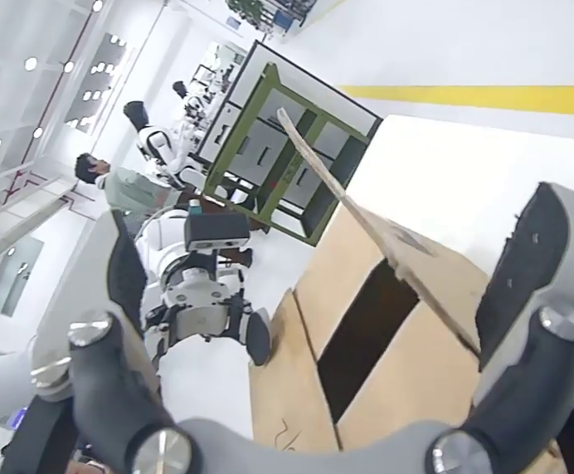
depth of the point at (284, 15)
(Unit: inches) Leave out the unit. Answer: 222.4
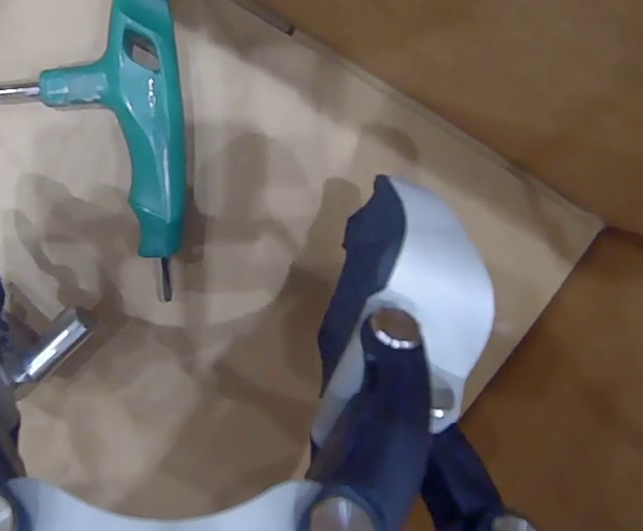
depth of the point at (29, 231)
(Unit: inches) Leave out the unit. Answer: 5.0
